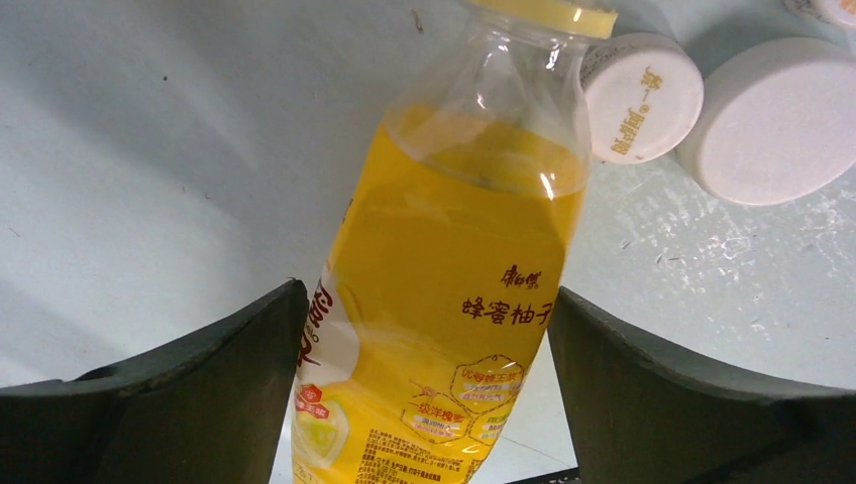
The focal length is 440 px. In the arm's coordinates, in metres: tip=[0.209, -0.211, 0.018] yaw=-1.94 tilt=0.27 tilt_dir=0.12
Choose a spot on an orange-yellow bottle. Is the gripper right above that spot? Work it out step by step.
Orange-yellow bottle: pixel (435, 294)
Where the gripper would land: (424, 294)
Error right in the image ~ 0.007 m
Error up in the image ~ 0.031 m
Image right, in the arm's axes = (cos(yaw), sin(yaw)) = (cos(-1.94), sin(-1.94)) = (-0.361, -0.933)
Image up, in the arm's axes = (-sin(yaw), cos(yaw)) = (0.933, -0.361)
Move = error right * image right + error up * image up = 0.007 * (-0.361, -0.933) + 0.031 * (0.933, -0.361) = (0.026, -0.018) m
Target = tip + move = (0.209, -0.211) + (0.026, -0.018) = (0.235, -0.229) m
Length of the move = sqrt(0.026**2 + (-0.018)**2) = 0.032 m
Lined up (within 0.02 m)? 0.032 >= 0.02, so no
